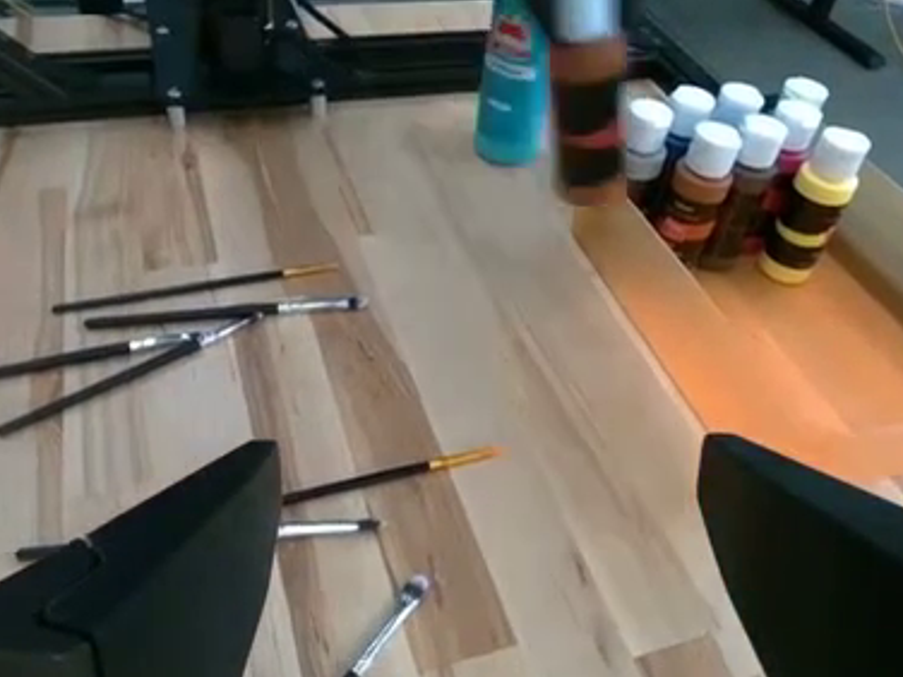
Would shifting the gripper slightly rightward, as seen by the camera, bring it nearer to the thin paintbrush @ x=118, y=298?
no
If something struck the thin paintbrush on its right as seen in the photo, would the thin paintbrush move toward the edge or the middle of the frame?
the edge
